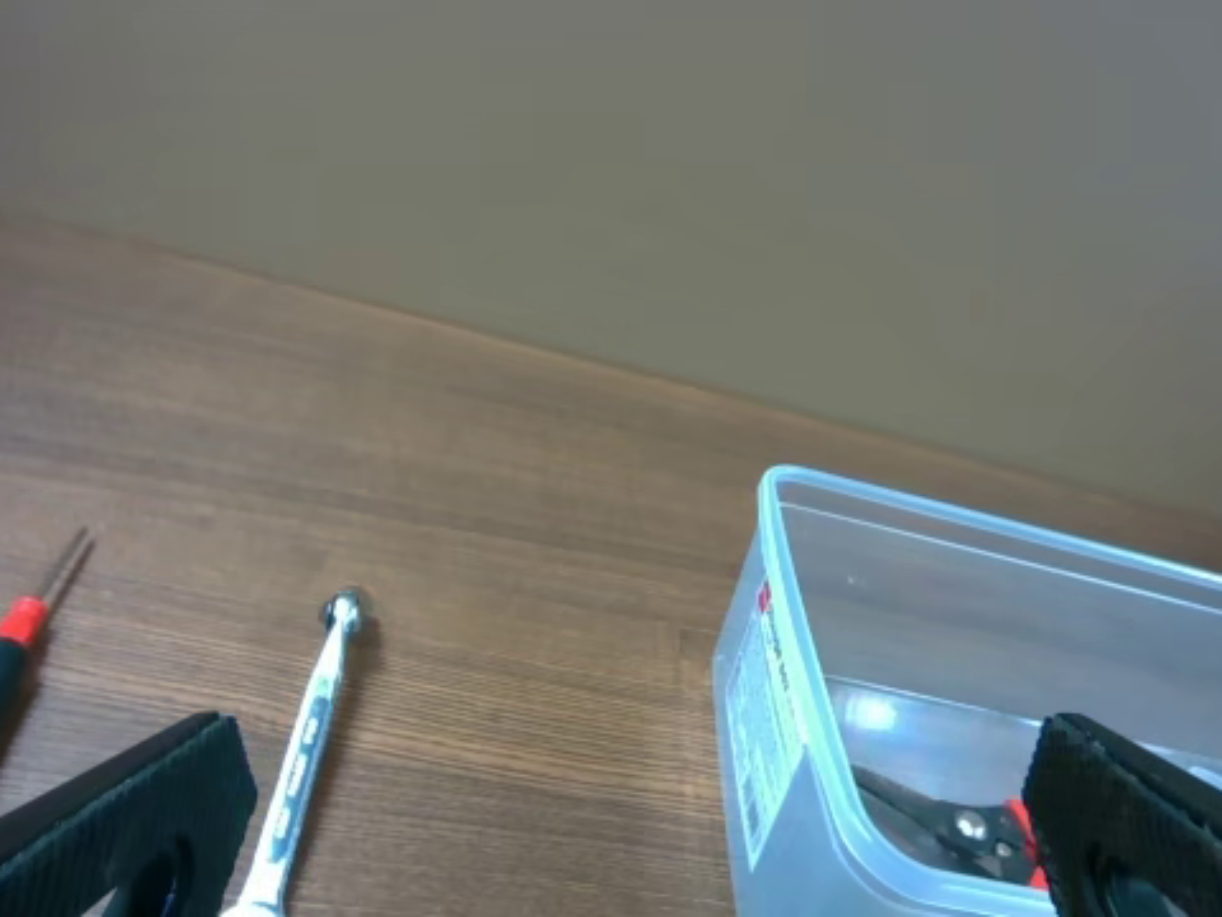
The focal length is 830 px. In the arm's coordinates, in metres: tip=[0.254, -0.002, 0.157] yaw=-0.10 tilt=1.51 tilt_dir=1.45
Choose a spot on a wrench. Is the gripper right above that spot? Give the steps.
Wrench: pixel (347, 607)
Going straight down, the gripper lands: below the picture
Error right in the picture ≈ -0.072 m
Error up in the picture ≈ 0.178 m
Picture right, in the arm's axes = (cos(yaw), sin(yaw)) = (cos(-0.10), sin(-0.10)) = (0.995, -0.100)
Picture up, in the arm's axes = (-sin(yaw), cos(yaw)) = (0.100, 0.995)
Move = error right × picture right + error up × picture up = -0.072 × (0.995, -0.100) + 0.178 × (0.100, 0.995) = (-0.054, 0.184) m
New position = tip + move = (0.254, -0.002) + (-0.054, 0.184) = (0.200, 0.182) m
Length of the move = √((-0.054)² + 0.184²) = 0.192 m
Lined up (within 0.02 m)? 0.192 ≥ 0.02, so no
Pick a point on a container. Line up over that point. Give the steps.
Container: pixel (935, 622)
Going straight down, the gripper lands: below the picture
Error right in the picture ≈ 0.174 m
Error up in the picture ≈ 0.221 m
Picture right, in the arm's axes = (cos(yaw), sin(yaw)) = (cos(-0.10), sin(-0.10)) = (0.995, -0.100)
Picture up, in the arm's axes = (-sin(yaw), cos(yaw)) = (0.100, 0.995)
Move = error right × picture right + error up × picture up = 0.174 × (0.995, -0.100) + 0.221 × (0.100, 0.995) = (0.195, 0.202) m
New position = tip + move = (0.254, -0.002) + (0.195, 0.202) = (0.449, 0.200) m
Length of the move = √(0.195² + 0.202²) = 0.281 m
Lined up before the move (within 0.02 m)? 0.281 ≥ 0.02, so no
